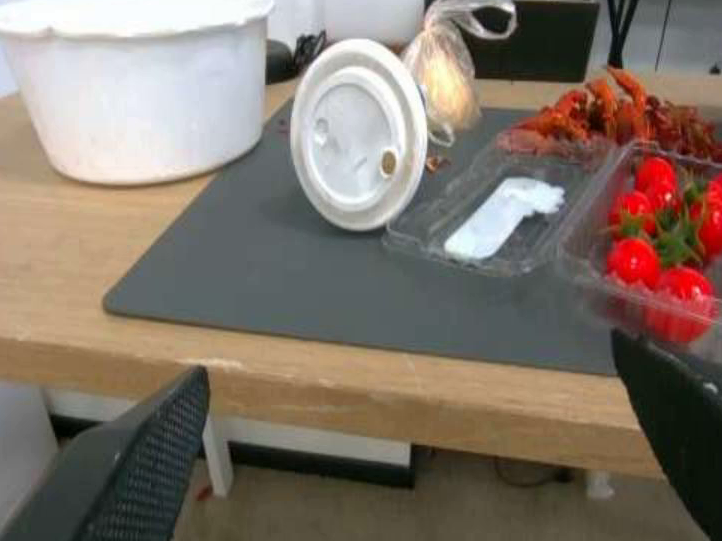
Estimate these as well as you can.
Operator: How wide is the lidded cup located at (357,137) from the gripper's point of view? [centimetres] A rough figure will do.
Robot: It's about 9 cm across.
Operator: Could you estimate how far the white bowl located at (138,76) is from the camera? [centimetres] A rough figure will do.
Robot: I'd estimate 35 cm.
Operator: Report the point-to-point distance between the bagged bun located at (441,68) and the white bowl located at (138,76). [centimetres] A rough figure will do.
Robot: About 28 cm apart.
